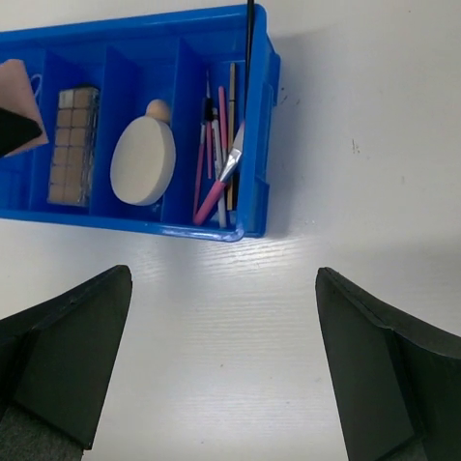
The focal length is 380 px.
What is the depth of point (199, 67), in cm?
39.5
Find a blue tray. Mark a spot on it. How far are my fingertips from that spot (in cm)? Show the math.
Where the fingertips would meet: at (221, 275), depth ≈ 14.9 cm
Blue tray: at (143, 59), depth ≈ 41.2 cm
Ahead = object depth - fingertip depth = 41.2 - 14.9 = 26.3 cm
Right of the fingertips ≈ -9.6 cm
Down from the fingertips ≈ -20.1 cm
Distance = √(ahead² + right² + down²) = √(26.3² + (-9.6)² + (-20.1)²) = 34.5 cm
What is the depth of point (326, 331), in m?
0.133
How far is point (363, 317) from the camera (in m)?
0.093
